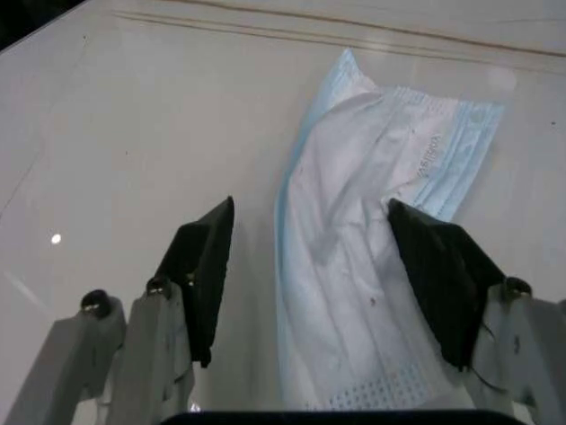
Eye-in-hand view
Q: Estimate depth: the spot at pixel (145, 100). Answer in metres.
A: Roughly 0.178 m from the viewpoint.
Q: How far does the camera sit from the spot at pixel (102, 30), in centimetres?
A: The depth is 22.8 cm.
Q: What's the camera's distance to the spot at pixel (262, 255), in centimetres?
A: 12.5 cm from the camera.
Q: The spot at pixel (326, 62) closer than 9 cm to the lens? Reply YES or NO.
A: NO
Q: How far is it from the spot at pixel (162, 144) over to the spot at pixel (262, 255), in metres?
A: 0.077 m or so.
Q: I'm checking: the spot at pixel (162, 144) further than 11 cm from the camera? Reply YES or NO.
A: YES
